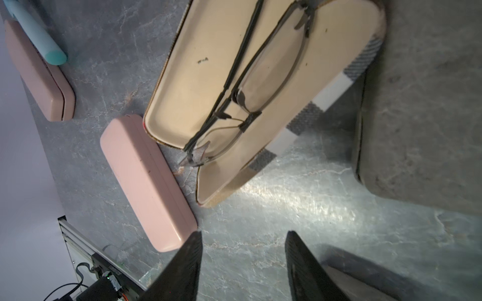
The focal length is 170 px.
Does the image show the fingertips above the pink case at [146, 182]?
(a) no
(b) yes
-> (a) no
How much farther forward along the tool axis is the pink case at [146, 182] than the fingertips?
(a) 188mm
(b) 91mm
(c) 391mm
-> (b) 91mm
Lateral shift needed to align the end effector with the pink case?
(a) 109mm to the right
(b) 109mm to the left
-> (b) 109mm to the left
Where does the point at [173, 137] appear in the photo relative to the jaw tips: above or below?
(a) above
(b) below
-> (a) above
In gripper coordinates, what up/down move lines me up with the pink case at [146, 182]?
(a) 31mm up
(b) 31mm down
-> (b) 31mm down
